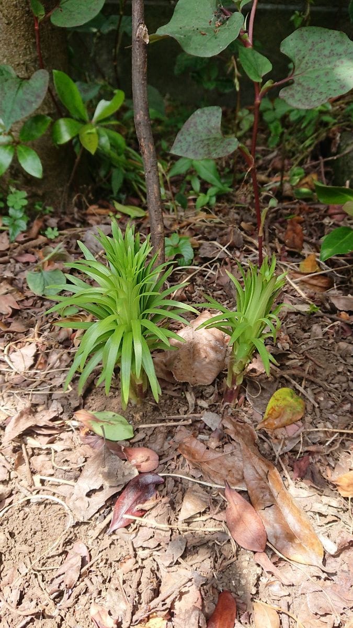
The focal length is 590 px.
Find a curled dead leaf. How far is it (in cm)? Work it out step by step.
Position in the image: (194, 354)
Opposite edges: (163, 378), (221, 332)
Apparent size = sqrt((221 - 163)^2 + (378 - 332)^2) = 74 px
Actual size ≈ 7.4 cm
Distance = focal length * actual size / apparent size = 590 * 7.4 / 74 = 59.0 cm
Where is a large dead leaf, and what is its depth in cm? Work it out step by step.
Position in the image: (274, 502)
Opposite edges: (227, 416), (318, 565)
Apparent size = sqrt((318 - 227)^2 + (565 - 416)^2) = 175 px
Actual size ≈ 15.1 cm
Distance = focal length * actual size / apparent size = 590 * 15.1 / 175 = 50.9 cm
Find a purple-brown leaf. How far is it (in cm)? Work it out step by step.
Position in the image: (243, 522)
Opposite edges: (224, 483), (259, 550)
Apparent size = sqrt((259 - 224)^2 + (550 - 483)^2) = 76 px
Actual size ≈ 6.4 cm
Distance = focal length * actual size / apparent size = 590 * 6.4 / 76 = 49.7 cm
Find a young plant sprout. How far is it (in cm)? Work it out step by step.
Position in the image: (121, 313)
Opposite edges: (113, 220), (122, 407)
Apparent size = sqrt((122 - 113)^2 + (407 - 220)^2) = 187 px
Actual size ≈ 16.1 cm
Distance = focal length * actual size / apparent size = 590 * 16.1 / 187 = 50.8 cm
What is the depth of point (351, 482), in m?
0.526
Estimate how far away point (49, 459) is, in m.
0.545
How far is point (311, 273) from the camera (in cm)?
70.2
